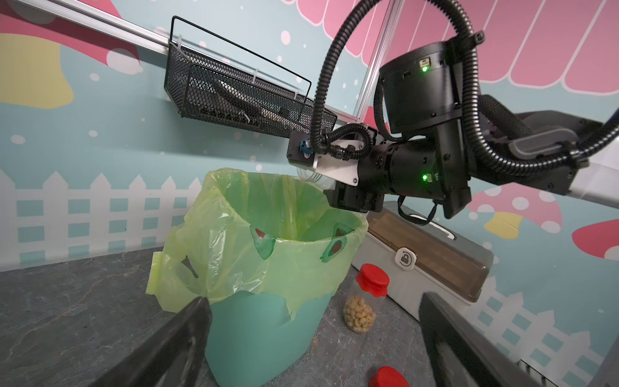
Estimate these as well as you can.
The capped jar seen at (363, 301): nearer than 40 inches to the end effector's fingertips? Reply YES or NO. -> YES
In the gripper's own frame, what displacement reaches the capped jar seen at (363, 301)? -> 4.3 inches to the right; 12.8 inches down; 9.7 inches forward
